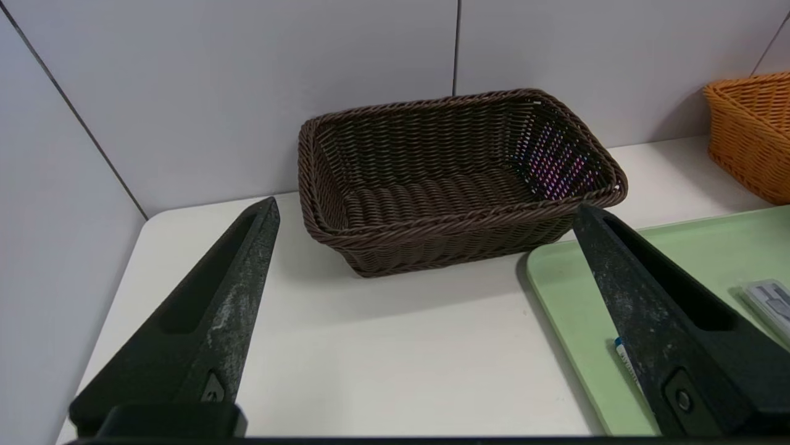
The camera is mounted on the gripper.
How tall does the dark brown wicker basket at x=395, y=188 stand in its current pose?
4.1 inches
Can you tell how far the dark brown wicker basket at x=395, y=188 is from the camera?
19.8 inches
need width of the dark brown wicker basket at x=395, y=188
7.4 inches
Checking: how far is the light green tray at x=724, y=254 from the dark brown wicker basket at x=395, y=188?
14.4 inches
